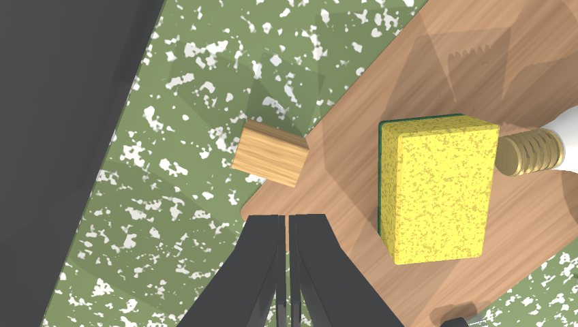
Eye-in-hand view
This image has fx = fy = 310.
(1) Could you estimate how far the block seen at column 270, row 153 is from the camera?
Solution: Roughly 176 mm from the viewpoint.
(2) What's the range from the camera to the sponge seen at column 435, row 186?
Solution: That's 176 mm.
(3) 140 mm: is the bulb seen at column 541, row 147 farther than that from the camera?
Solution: yes
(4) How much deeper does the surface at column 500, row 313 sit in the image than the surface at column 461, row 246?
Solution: Looks like 70 mm.
